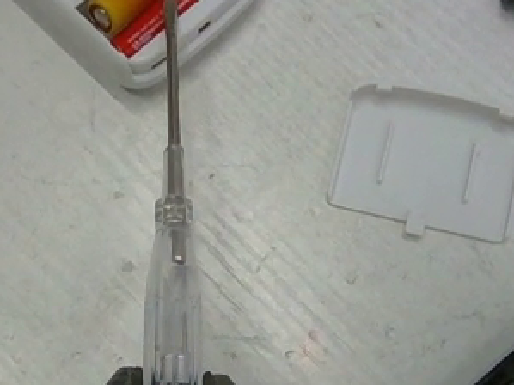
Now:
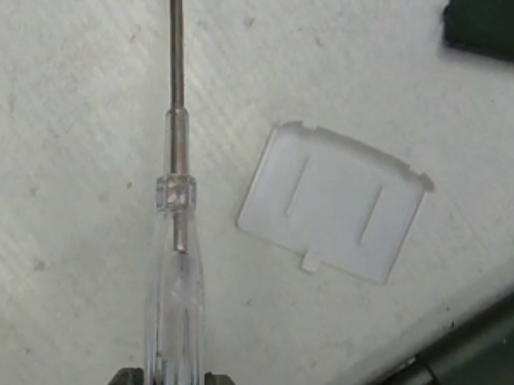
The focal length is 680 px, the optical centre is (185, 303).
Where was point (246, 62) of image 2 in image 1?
[311, 51]
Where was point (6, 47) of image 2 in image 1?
[84, 71]
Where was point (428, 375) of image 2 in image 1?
out of view
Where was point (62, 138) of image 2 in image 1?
[142, 141]
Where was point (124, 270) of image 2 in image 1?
[215, 261]
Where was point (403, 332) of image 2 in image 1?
out of view
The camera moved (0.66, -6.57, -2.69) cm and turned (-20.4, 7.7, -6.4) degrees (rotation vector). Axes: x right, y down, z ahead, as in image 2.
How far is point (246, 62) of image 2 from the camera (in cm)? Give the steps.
Same point in image 1: (311, 51)
Lens distortion: small
Without the rotation = (311, 51) rotated by (20.4, -7.7, 6.4) degrees = (283, -257)
Disparity in y = -257 − 62 = -319 px
Pixels from centre = -257 − 303 = -560 px
Depth = (focal length × move down − pixels from centre × move ahead) ÷ disparity = (680 × (-6.57) − (-560) × (-2.69)) ÷ (-319) = (-4467.6 − 1506.4) ÷ (-319) = -5974 ÷ (-319) = 18.7 cm
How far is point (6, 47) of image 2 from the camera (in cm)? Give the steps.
Same point in image 1: (84, 71)
Lens distortion: small
Without the rotation = (84, 71) rotated by (20.4, -7.7, 6.4) degrees = (2, -286)
Disparity in y = -286 − 47 = -333 px
Pixels from centre = -286 − 303 = -589 px
Depth = (focal length × move down − pixels from centre × move ahead) ÷ disparity = (680 × (-6.57) − (-589) × (-2.69)) ÷ (-333) = (-4467.6 − 1584.41) ÷ (-333) = -6052.01 ÷ (-333) = 18.2 cm
